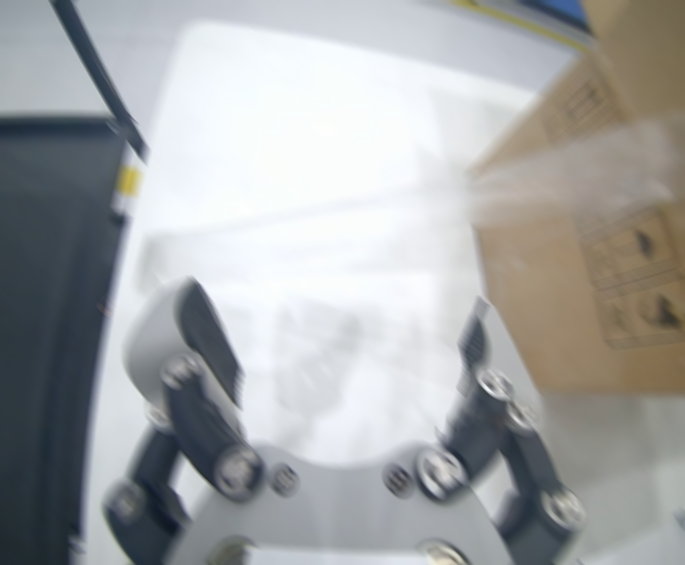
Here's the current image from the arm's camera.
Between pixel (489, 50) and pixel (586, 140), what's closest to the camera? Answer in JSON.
{"value": "pixel (586, 140)"}
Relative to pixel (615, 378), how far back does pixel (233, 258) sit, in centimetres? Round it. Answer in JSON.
{"value_cm": 7}
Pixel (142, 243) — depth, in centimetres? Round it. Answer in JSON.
{"value_cm": 22}
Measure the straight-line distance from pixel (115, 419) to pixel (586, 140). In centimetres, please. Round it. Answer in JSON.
{"value_cm": 39}
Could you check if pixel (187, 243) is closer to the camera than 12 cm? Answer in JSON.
{"value": false}
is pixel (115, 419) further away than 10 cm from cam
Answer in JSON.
{"value": true}
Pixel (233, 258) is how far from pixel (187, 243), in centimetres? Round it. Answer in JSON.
{"value_cm": 4}
